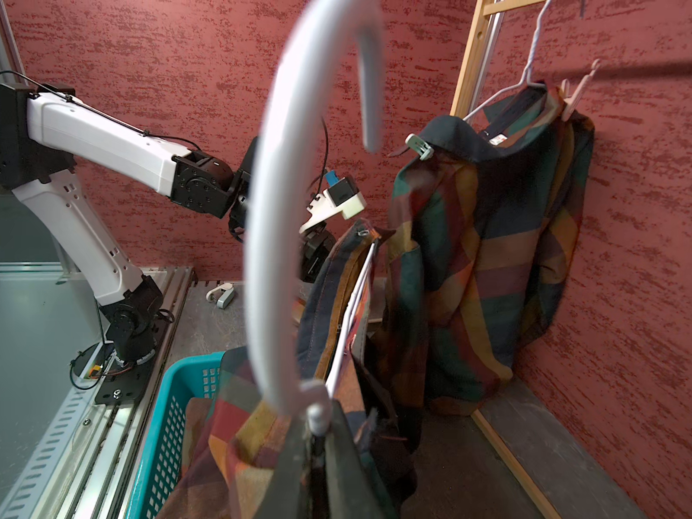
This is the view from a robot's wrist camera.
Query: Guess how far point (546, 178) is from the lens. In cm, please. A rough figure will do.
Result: Around 48 centimeters.
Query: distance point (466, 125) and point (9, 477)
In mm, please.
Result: 738 millimeters or so.
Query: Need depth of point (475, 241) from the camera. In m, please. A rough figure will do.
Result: Maybe 0.52 meters.
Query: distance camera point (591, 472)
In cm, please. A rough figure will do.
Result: Roughly 51 centimeters from the viewpoint.
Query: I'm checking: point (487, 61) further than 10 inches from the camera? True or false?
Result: true
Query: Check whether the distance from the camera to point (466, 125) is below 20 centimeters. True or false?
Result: false
